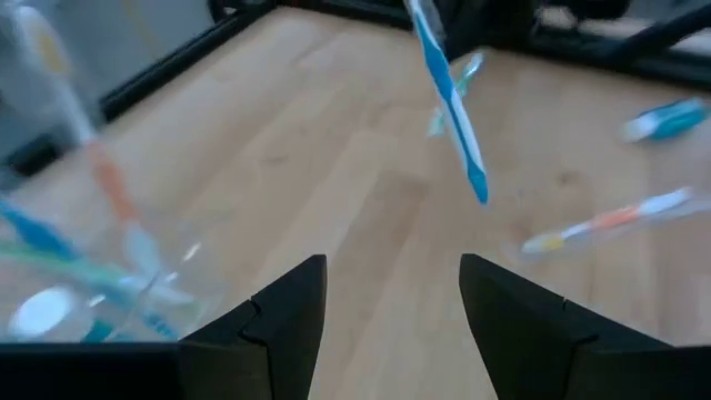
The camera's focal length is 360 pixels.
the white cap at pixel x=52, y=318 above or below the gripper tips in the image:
below
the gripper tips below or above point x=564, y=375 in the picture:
above
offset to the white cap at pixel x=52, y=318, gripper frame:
left: 14.2 cm; down: 4.4 cm; forward: 3.1 cm
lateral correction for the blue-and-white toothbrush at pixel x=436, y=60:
right: 3.9 cm
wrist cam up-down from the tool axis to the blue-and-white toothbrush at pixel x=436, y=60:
up: 6.3 cm
